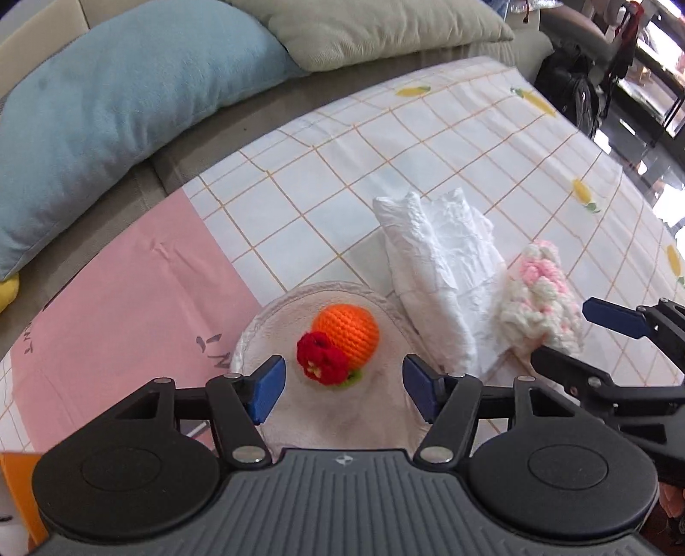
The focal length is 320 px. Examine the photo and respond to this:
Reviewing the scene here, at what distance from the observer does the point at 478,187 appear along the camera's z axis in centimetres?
27.8

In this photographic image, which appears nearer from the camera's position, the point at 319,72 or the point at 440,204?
the point at 440,204

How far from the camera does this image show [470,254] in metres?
0.19

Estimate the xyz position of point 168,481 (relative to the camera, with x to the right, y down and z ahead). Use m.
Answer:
(-0.034, 0.038, 0.047)

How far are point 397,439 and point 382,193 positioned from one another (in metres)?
0.20

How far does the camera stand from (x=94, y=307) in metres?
0.23

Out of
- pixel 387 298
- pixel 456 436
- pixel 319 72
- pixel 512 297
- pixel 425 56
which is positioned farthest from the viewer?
pixel 425 56

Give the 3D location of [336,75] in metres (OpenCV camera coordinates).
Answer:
(-0.009, -0.269, 0.346)

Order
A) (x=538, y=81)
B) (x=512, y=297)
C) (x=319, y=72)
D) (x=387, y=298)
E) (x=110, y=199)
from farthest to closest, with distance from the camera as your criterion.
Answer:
(x=538, y=81) → (x=319, y=72) → (x=110, y=199) → (x=387, y=298) → (x=512, y=297)

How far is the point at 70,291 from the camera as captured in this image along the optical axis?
0.23m

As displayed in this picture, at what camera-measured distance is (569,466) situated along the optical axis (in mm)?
46

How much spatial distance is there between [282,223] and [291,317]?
0.08 m

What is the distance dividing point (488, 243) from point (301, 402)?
0.16 metres

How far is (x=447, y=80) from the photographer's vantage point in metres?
0.34

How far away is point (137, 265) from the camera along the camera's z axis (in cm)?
24.2

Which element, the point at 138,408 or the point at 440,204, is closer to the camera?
the point at 138,408

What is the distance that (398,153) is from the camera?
28.9 centimetres

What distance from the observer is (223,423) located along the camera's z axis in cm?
7.1

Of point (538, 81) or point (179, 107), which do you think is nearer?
point (179, 107)

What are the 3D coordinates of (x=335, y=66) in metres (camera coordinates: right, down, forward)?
(-0.009, -0.255, 0.307)

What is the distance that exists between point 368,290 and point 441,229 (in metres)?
0.07

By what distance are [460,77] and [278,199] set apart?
1.035 ft

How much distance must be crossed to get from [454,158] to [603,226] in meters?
0.19
